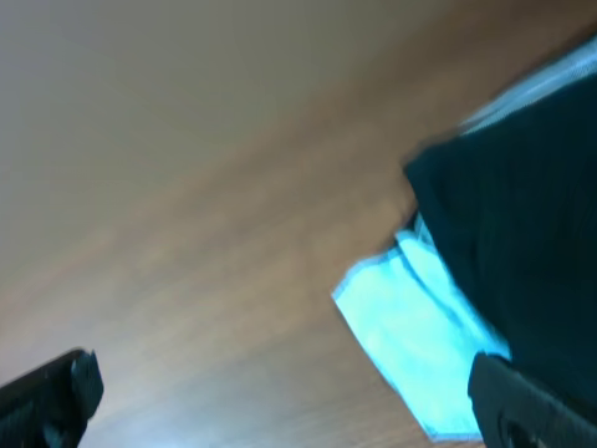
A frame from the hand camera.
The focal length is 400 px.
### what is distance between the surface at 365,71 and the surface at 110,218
About 0.493 m, straight-line.

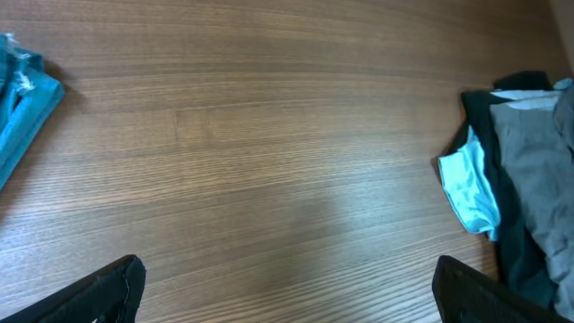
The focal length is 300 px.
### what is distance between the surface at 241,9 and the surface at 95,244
About 0.335 m, straight-line.

